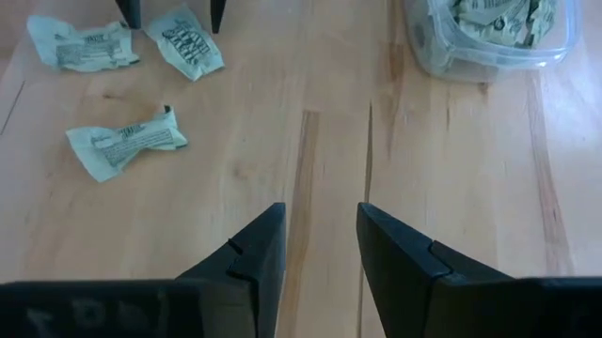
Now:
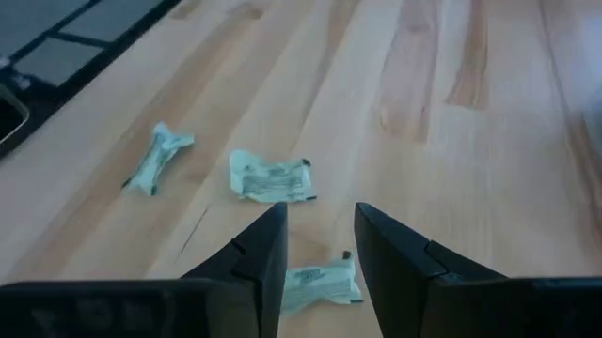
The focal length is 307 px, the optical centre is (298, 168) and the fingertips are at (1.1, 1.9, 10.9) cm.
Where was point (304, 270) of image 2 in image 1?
[126, 127]
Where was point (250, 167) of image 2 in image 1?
[61, 35]
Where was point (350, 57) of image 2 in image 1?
out of view
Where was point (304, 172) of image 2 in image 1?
[122, 36]
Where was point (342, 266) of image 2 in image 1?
[161, 119]
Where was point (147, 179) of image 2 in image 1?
out of view
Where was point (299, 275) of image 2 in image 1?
[121, 131]
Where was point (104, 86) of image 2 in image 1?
out of view
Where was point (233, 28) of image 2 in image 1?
out of view
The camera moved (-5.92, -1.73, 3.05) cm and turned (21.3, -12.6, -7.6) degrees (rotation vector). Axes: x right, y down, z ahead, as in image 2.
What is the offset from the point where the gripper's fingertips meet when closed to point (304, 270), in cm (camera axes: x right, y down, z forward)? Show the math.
Match in image 1: (126, 127)
Lens distortion: small
Corrected for the turn = (126, 127) rotated by (-21.3, 12.6, 7.6) degrees = (204, 225)
Shift in x = 204 - 304 = -100 px
Pixels from centre = 204 - 298 = -94 px
Depth = (focal length * move right - pixels from centre * move ahead) / shift = (307 * (-5.92) - (-94) * 3.05) / (-100) = (-1817.44 - (-286.7)) / (-100) = -1530.74 / (-100) = 15.3 cm
Right of the camera = (x - centre x) * depth / focal length = (304 - 298) * 15.3 / 307 = 0.3 cm
Down from the camera = (y - centre y) * depth / focal length = (270 - 168) * 15.3 / 307 = 5.1 cm
Offset = (right, down, depth) - fingertips = (0.3, 5.1, 15.3) - (1.1, 1.9, 10.9) = (-0.8, 3.2, 4.4) cm
Between the fingers? no
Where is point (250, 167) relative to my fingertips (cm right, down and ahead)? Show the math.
Match in image 1: (61, 35)
Lens distortion: small
Corrected for the turn = (61, 35) rotated by (-21.3, 12.6, 7.6) degrees = (178, 145)
Shift in x = 178 - 250 = -72 px
Pixels from centre = 178 - 298 = -120 px
Depth = (focal length * move right - pixels from centre * move ahead) / shift = (307 * (-5.92) - (-120) * 3.05) / (-72) = (-1817.44 - (-366)) / (-72) = -1451.44 / (-72) = 20.2 cm
Right of the camera = (x - centre x) * depth / focal length = (250 - 298) * 20.2 / 307 = -3.2 cm
Down from the camera = (y - centre y) * depth / focal length = (167 - 168) * 20.2 / 307 = -0.1 cm
Offset = (right, down, depth) - fingertips = (-3.2, -0.1, 20.2) - (1.1, 1.9, 10.9) = (-4.3, -2.0, 9.3) cm
Between the fingers? no
